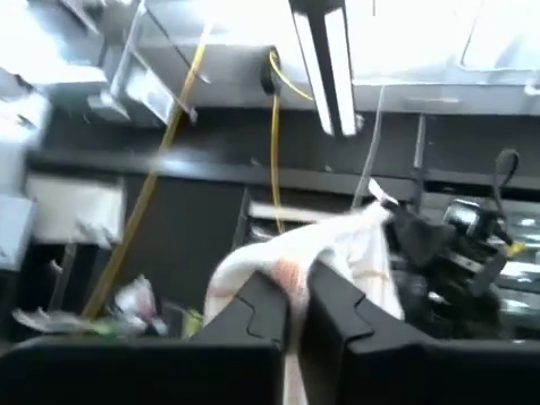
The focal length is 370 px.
Along the viewing direction, how far away is the spot at (320, 276)?
Answer:
about 9 cm
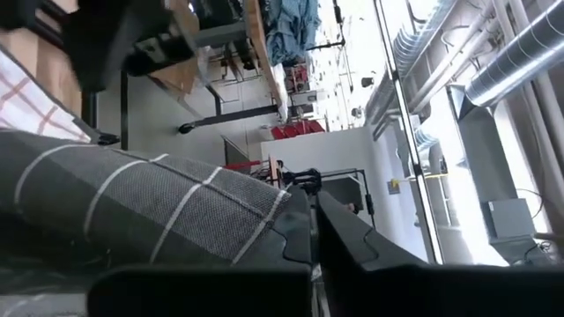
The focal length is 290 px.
Along the viewing direction, how far away is the spot at (500, 128)?
Answer:
about 256 cm
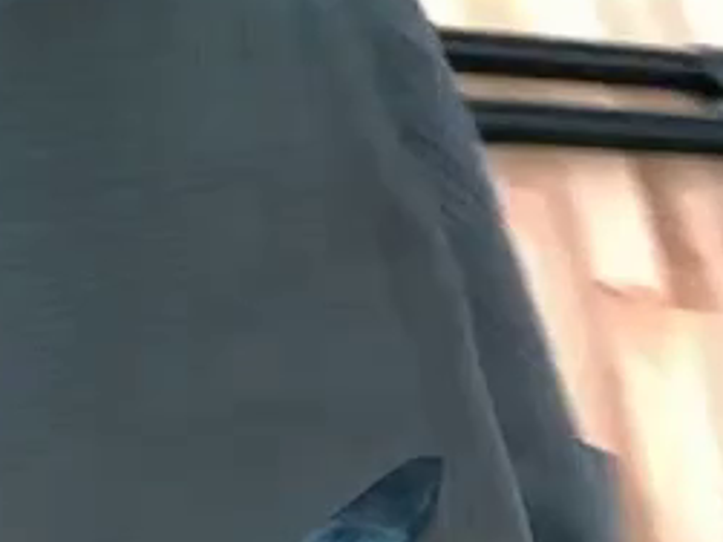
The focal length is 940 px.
Along the viewing direction, how far away is the spot at (649, 364)?
Answer:
about 50 cm
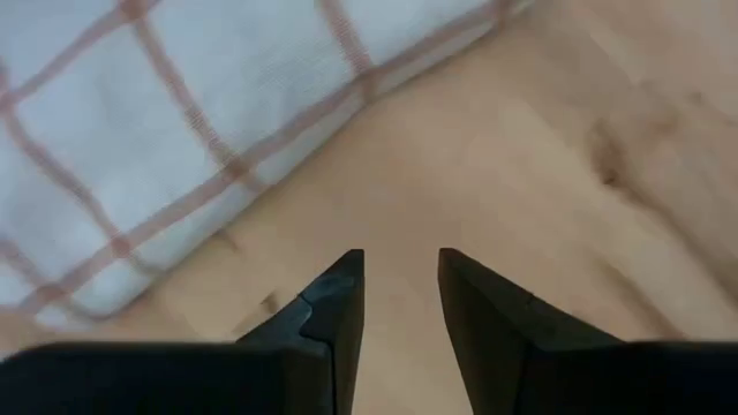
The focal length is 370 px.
Along the viewing direction, how far away is the spot at (459, 297)?
Answer:
about 9 cm
